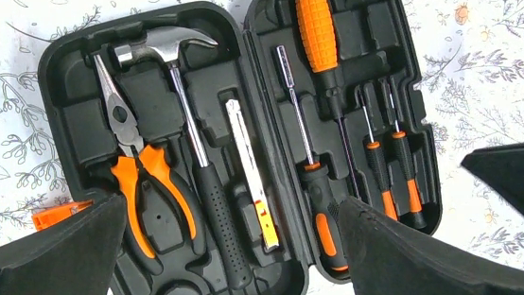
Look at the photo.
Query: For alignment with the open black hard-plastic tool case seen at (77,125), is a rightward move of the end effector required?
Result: no
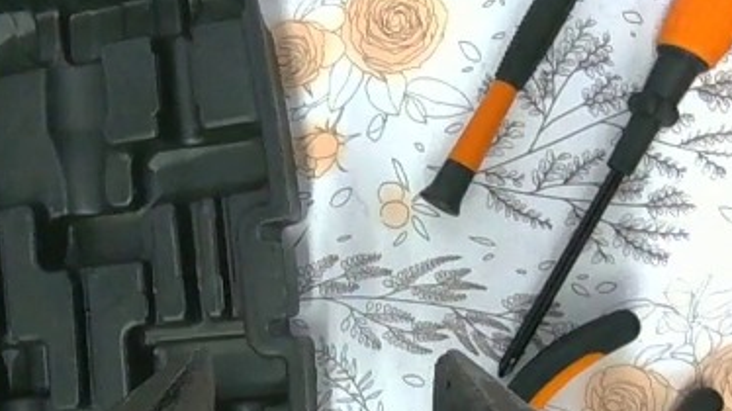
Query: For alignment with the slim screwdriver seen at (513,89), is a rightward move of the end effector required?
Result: yes
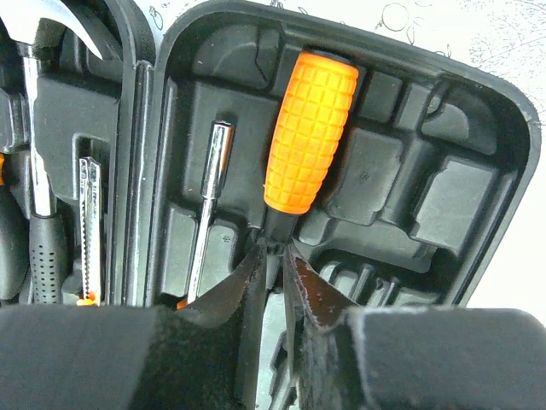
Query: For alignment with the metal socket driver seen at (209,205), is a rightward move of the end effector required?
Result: no
